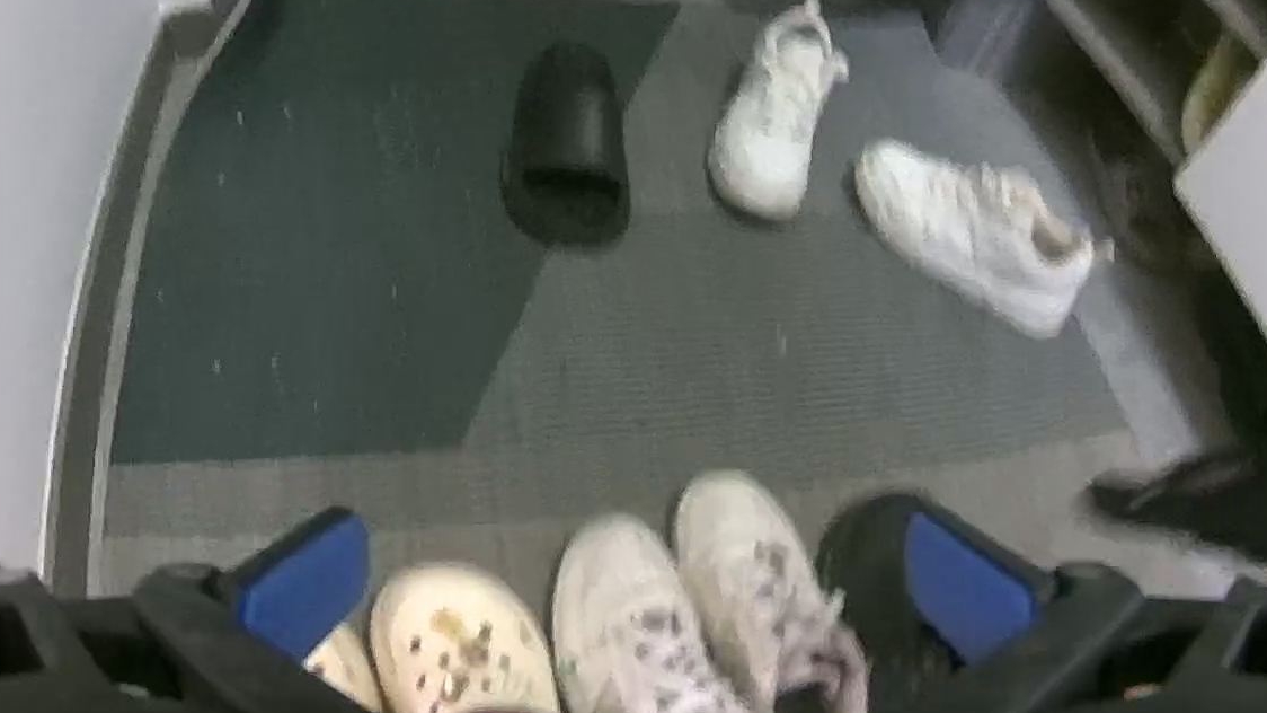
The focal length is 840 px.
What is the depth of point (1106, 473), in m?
0.767
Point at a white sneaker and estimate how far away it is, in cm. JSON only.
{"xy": [760, 156], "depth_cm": 83.3}
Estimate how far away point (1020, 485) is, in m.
0.736
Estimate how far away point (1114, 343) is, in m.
0.886
